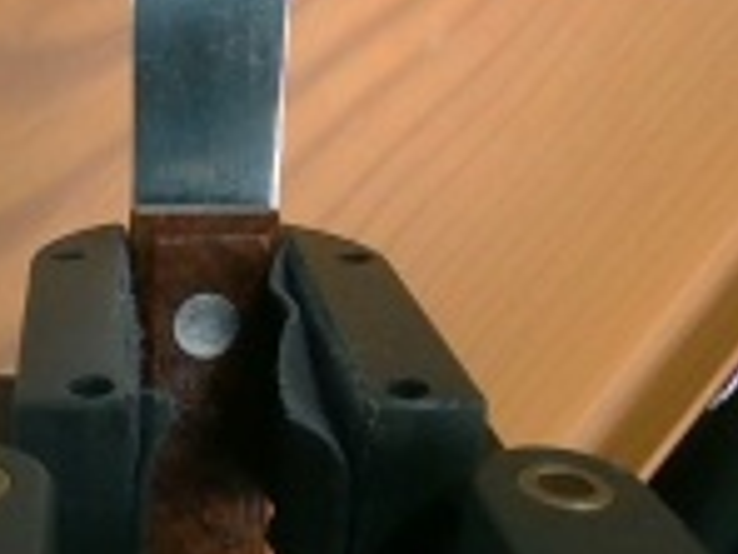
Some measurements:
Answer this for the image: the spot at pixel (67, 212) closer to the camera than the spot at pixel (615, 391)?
Yes.
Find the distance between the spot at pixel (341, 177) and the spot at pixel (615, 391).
About 7.4cm.
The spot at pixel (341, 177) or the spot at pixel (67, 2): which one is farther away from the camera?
The spot at pixel (341, 177).
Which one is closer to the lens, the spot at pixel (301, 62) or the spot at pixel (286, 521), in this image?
The spot at pixel (286, 521).
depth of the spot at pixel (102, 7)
About 16.2cm.
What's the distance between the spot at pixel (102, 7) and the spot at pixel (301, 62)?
About 3.5cm.
